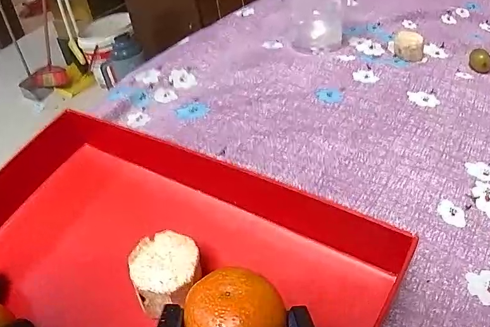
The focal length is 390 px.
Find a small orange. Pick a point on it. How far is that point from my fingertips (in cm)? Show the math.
Where the fingertips would meet: pixel (234, 322), depth: about 12.9 cm
Small orange: pixel (235, 314), depth: about 10.6 cm
Forward = object depth - fingertip depth = 10.6 - 12.9 = -2.3 cm
Right of the fingertips: about 0.0 cm
Down from the fingertips: about -0.9 cm
Total distance = sqrt(forward^2 + right^2 + down^2) = sqrt((-2.3)^2 + 0.0^2 + (-0.9)^2) = 2.5 cm
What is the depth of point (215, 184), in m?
0.204
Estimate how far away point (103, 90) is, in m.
1.898
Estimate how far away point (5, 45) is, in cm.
292.0
